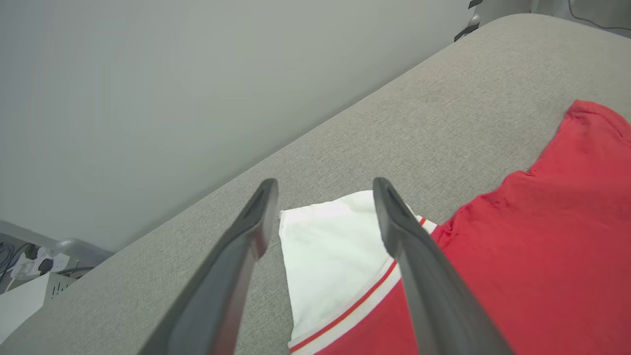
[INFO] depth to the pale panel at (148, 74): 37.2 cm
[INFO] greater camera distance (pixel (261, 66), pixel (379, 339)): Pixel (261, 66)
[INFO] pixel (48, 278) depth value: 52.4 cm
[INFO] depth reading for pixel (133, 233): 54.5 cm
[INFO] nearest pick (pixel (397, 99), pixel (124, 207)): Pixel (397, 99)
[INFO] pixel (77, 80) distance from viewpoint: 32.8 cm
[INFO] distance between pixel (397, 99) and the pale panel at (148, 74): 39.1 cm
